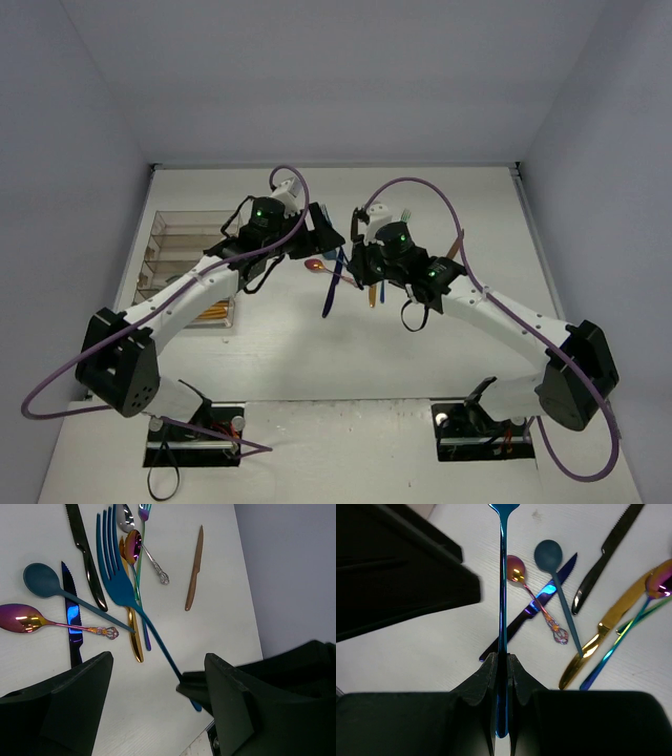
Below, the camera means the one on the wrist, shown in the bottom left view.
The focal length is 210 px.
Question: I'm aiming for the blue fork at [118, 582]: left or right from here? Answer in a sentence.
Answer: Pretty sure it's left.

Question: Compared with the jaws, is the black knife at [84, 556] on the left or the right? Tell me briefly.
Answer: Left, no doubt.

Question: What's the remaining forward stroke to the black knife at [84, 556]? Roughly is fine. Tell me briefly.
Answer: 19 centimetres forward.

